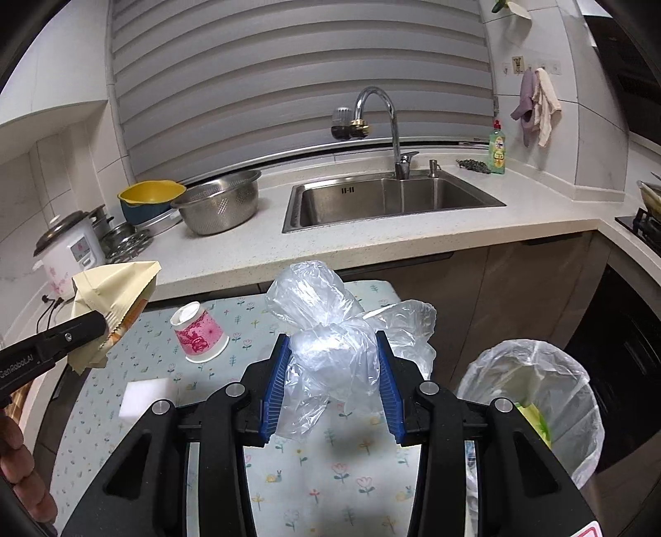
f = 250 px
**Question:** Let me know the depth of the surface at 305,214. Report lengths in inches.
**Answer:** 30.0 in

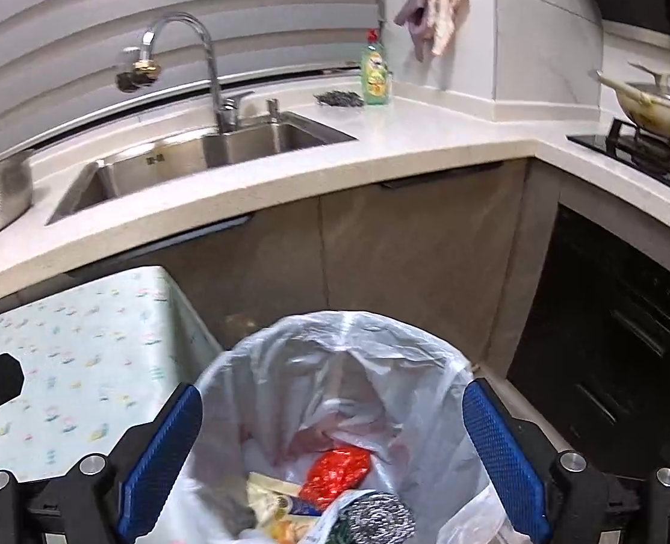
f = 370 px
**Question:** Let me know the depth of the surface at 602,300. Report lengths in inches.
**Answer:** 25.7 in

